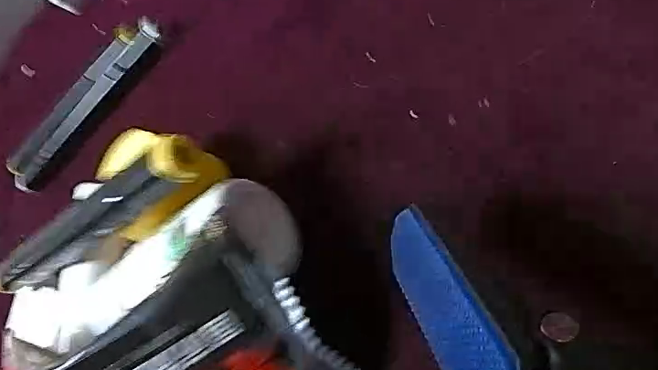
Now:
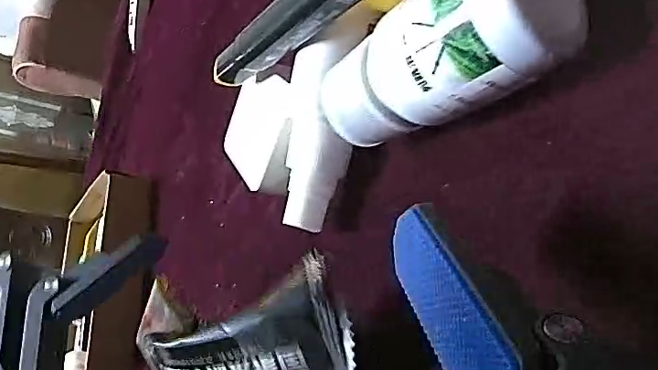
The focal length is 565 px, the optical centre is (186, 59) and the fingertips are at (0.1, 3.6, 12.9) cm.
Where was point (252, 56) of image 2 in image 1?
[28, 270]
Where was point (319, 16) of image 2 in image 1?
[84, 242]
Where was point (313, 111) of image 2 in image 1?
[80, 322]
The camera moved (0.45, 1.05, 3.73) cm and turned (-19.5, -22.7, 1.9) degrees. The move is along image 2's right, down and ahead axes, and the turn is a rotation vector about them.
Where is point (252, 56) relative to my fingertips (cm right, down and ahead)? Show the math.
In image 1: (28, 270)
Lens distortion: too large to triangulate
Depth ~ 20.1 cm
Right of the camera = (x - centre x) * depth / focal length = (252 - 186) * 20.1 / 565 = 2.3 cm
Down from the camera = (y - centre y) * depth / focal length = (56 - 59) * 20.1 / 565 = -0.1 cm
Offset = (right, down, depth) - fingertips = (2.3, -0.1, 20.1) - (0.1, 3.6, 12.9) = (2.2, -3.7, 7.2) cm
If I closed now, would that point be between the fingertips? no
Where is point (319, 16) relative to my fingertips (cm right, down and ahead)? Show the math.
In image 1: (84, 242)
Lens distortion: too large to triangulate
Depth ~ 16.2 cm
Right of the camera = (x - centre x) * depth / focal length = (319 - 186) * 16.2 / 565 = 3.8 cm
Down from the camera = (y - centre y) * depth / focal length = (16 - 59) * 16.2 / 565 = -1.2 cm
Offset = (right, down, depth) - fingertips = (3.8, -1.2, 16.2) - (0.1, 3.6, 12.9) = (3.7, -4.8, 3.3) cm
If I closed now, would that point be between the fingertips? no
